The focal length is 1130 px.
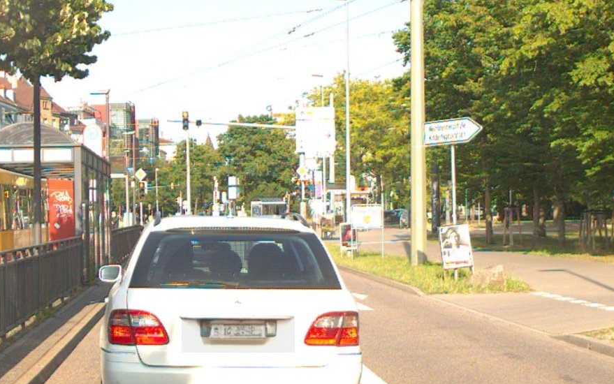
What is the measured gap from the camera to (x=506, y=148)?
38.3 m

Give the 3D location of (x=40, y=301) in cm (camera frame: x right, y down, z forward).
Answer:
(-350, 137, 1456)

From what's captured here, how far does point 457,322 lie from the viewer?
54.2 feet

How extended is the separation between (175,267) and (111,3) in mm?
7544

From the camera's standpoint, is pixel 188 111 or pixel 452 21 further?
pixel 188 111

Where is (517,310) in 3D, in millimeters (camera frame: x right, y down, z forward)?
(3349, 1807, 18415)

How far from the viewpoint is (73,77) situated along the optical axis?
44.0ft

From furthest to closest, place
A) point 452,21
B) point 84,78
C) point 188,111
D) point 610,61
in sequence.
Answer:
1. point 188,111
2. point 452,21
3. point 610,61
4. point 84,78

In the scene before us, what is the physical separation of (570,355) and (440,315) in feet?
16.6

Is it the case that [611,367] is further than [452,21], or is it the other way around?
[452,21]

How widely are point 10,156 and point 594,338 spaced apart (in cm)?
1150

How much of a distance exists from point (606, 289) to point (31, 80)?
12.2 metres

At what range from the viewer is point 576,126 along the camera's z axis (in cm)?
3133

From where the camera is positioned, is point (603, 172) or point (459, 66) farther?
point (459, 66)

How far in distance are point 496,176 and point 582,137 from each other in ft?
35.7

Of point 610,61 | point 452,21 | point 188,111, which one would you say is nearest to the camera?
point 610,61

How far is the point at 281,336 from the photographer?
7072mm

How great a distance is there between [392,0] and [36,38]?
2032cm

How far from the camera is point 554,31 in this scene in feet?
94.7

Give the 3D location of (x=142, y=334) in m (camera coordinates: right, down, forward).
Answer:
(-1.01, 0.83, 6.85)

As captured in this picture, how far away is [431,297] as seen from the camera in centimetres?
2196

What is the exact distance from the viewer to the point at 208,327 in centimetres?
695

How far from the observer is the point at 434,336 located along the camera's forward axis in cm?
1451
